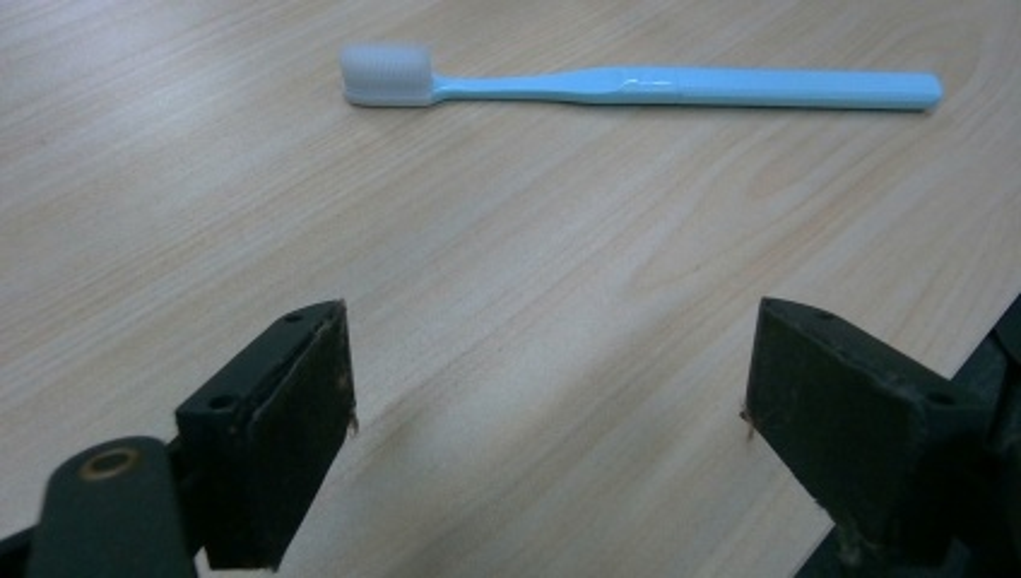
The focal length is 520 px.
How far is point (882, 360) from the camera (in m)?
0.07
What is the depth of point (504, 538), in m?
0.11
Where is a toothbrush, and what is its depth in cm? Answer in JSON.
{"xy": [391, 78], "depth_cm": 15.6}
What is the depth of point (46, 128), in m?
0.16
